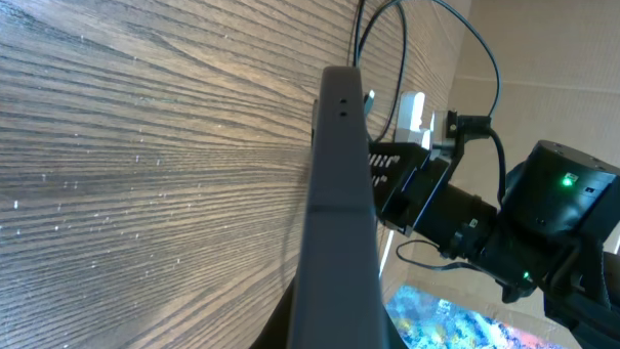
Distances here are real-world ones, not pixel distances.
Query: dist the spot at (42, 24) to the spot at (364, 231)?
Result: approximately 0.150 meters
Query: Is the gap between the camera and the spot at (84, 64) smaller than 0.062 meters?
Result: nope
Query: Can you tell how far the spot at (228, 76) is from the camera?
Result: approximately 0.218 meters
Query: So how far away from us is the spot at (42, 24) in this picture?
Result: approximately 0.132 meters
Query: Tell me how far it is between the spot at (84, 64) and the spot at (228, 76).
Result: approximately 0.086 meters
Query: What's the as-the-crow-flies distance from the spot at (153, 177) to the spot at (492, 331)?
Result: approximately 0.992 meters
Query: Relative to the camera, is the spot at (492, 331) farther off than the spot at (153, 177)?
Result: yep
